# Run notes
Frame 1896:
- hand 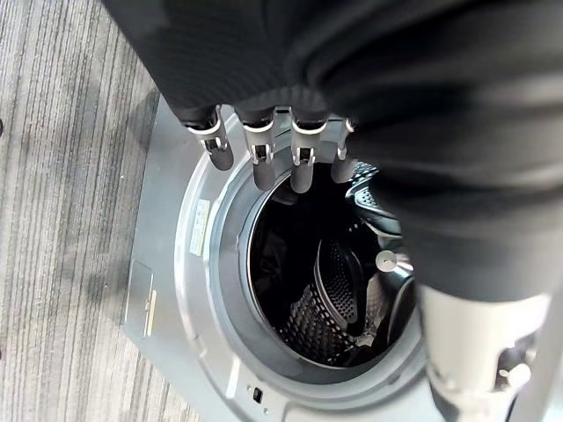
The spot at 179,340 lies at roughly 41.7 centimeters from the camera.
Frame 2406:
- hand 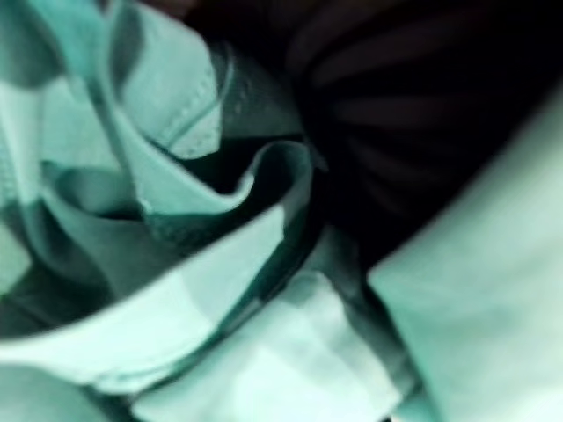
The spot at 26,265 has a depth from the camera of 7.2 centimeters.
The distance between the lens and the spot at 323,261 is 6.1 centimeters.
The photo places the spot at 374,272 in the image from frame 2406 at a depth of 5.1 centimeters.
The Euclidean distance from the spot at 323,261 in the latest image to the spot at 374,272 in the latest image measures 1.3 centimeters.
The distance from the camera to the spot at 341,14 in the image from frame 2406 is 6.6 centimeters.
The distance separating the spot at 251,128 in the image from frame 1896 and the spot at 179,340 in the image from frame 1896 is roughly 38.7 centimeters.
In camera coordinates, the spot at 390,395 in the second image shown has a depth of 5.5 centimeters.
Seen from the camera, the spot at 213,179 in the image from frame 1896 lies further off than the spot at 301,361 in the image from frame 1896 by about 7.8 centimeters.
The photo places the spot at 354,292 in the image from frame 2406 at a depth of 5.9 centimeters.
